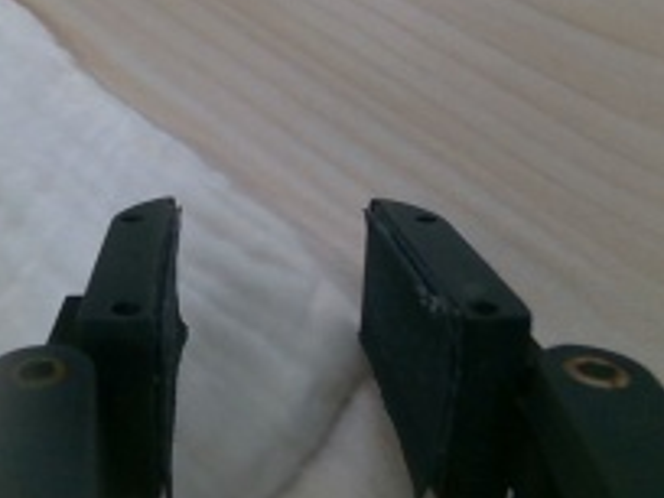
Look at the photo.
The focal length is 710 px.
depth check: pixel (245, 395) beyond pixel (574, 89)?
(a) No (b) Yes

(a)

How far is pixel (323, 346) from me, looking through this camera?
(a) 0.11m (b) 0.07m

(a)

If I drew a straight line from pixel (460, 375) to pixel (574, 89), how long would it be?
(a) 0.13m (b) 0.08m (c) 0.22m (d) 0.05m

(b)

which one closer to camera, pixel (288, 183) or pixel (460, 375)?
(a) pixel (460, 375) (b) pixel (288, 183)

(a)

